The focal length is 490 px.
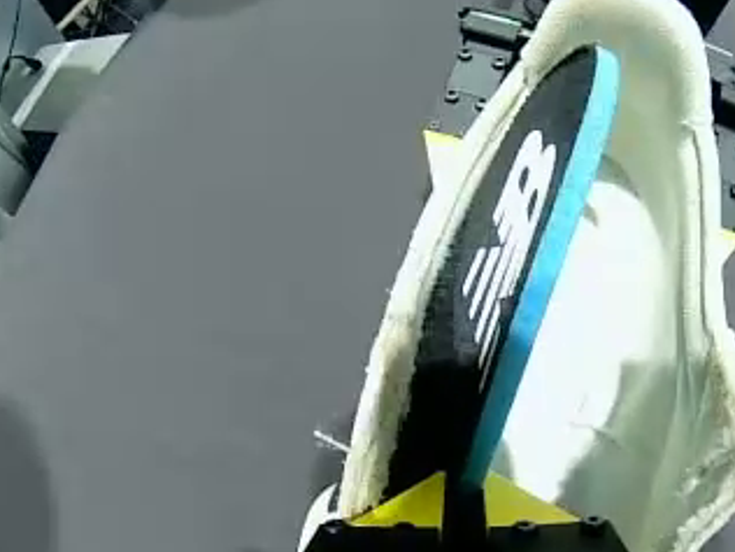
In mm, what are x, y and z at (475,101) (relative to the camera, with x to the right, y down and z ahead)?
(39, -66, 174)

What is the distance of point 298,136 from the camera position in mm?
245

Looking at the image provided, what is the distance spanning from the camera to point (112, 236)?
0.818 feet

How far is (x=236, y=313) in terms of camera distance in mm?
214

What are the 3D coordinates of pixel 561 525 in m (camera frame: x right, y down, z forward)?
(0.034, 0.046, 0.077)

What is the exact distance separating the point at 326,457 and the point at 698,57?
18.1 cm

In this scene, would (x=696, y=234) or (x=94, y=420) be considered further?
(x=94, y=420)

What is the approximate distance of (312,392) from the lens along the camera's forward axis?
0.634 ft

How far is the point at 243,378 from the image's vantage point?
0.663 ft

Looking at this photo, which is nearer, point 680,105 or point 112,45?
point 680,105

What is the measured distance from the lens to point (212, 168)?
250 millimetres

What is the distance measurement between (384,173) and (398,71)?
68mm

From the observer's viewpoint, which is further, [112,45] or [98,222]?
[112,45]

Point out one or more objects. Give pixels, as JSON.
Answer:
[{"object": "sneaker", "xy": [675, 343]}, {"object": "insole", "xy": [512, 238]}]

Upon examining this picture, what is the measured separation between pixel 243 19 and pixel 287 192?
0.160 metres

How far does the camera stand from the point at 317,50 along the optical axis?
0.888 feet

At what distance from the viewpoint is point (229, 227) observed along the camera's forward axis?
23.3 cm

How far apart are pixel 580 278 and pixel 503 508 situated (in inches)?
3.26
